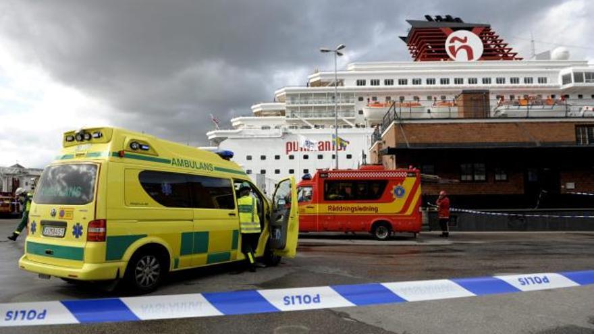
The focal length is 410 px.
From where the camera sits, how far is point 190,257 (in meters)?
6.42

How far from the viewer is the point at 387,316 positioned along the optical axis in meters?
4.82

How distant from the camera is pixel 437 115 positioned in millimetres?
21672

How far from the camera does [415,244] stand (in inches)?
506

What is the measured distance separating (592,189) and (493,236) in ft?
28.6

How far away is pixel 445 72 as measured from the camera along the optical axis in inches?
2082

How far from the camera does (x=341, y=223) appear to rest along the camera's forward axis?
1439 cm

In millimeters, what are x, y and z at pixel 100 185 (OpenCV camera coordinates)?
(-2545, 244, 5352)

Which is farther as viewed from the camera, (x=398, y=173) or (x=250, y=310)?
(x=398, y=173)

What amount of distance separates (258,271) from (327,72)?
52.4 m

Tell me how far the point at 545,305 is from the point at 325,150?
40.2 meters

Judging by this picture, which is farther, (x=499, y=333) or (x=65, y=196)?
(x=65, y=196)

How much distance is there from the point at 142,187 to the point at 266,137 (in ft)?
132

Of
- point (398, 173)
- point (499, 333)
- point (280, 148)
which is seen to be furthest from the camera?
point (280, 148)

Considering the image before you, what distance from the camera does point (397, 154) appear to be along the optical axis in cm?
2031

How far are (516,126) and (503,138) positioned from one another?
93cm

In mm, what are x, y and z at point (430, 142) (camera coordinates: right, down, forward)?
(6714, -1218, 20734)

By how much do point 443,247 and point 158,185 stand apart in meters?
8.81

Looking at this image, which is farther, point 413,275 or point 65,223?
point 413,275

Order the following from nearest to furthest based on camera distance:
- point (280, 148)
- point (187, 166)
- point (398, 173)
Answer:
point (187, 166), point (398, 173), point (280, 148)

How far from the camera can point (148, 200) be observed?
588cm

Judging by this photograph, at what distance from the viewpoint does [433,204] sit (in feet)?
64.1

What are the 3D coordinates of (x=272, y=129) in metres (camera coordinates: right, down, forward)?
(-2.86, -4.39, 48.09)
